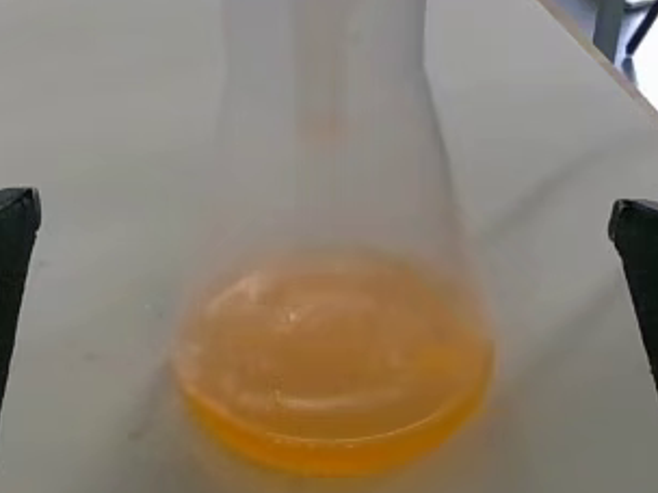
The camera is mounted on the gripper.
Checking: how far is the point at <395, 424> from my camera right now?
22.3 cm.
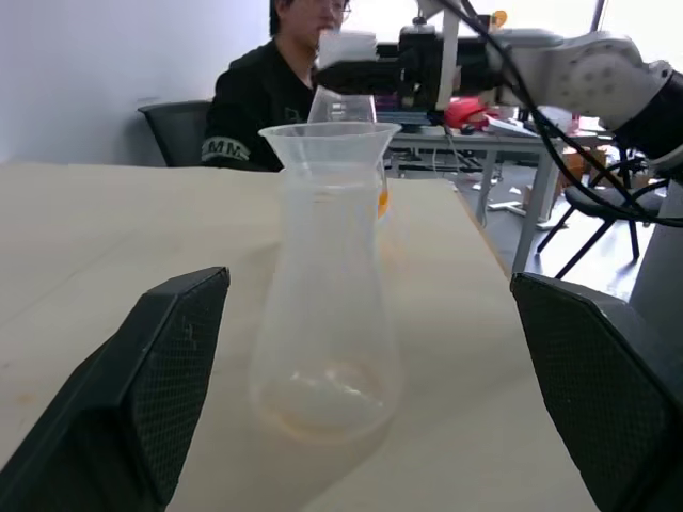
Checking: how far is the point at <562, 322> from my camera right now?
8.0 cm.
